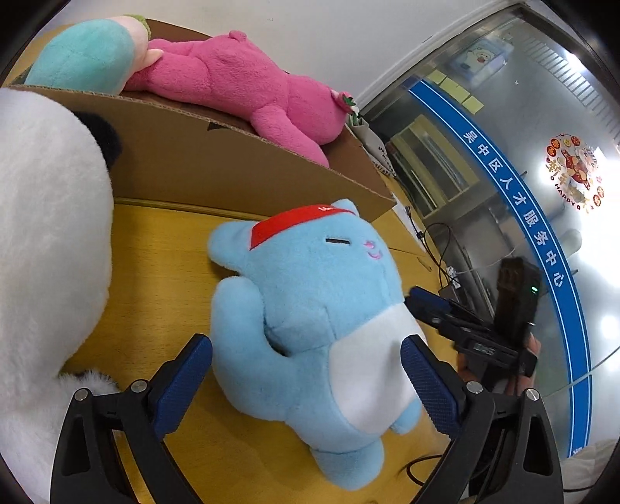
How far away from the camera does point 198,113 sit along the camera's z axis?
0.240m

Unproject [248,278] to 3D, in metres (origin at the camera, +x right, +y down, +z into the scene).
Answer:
(-0.033, 0.007, 0.132)

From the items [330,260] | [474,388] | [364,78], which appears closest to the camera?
[474,388]

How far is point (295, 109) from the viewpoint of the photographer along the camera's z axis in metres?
0.290

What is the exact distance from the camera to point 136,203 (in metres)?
0.145

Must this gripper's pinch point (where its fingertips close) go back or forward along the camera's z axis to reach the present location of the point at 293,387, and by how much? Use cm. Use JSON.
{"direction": "back", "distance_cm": 2.1}

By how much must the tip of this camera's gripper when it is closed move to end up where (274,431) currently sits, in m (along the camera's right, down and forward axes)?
(-0.023, 0.082, 0.006)

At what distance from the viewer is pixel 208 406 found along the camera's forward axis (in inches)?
4.70

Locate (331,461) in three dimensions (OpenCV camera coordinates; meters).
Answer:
(0.016, 0.124, 0.112)

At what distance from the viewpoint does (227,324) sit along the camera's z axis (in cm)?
11.1

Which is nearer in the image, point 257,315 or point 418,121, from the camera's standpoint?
point 257,315

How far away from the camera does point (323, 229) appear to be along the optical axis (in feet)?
0.443

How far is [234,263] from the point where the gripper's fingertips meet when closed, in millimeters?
62

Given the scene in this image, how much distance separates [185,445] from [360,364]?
114mm

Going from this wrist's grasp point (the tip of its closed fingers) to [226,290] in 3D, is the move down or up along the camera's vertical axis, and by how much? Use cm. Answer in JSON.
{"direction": "up", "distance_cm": 2.2}

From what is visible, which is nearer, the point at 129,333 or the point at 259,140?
the point at 129,333

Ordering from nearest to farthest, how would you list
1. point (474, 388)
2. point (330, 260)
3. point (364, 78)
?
point (474, 388)
point (330, 260)
point (364, 78)

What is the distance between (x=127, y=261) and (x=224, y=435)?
12.9cm

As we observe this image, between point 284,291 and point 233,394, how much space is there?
0.063 m

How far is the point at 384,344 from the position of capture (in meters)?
0.118

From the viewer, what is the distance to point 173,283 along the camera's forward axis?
0.145 m

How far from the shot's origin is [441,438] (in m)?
0.256

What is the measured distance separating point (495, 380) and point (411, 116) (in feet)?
3.653

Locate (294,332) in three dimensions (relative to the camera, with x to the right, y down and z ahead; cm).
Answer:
(-0.7, 3.4, 11.6)

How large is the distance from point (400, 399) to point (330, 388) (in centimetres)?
4.8

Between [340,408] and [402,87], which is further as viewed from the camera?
[402,87]

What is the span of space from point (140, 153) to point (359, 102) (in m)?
1.147
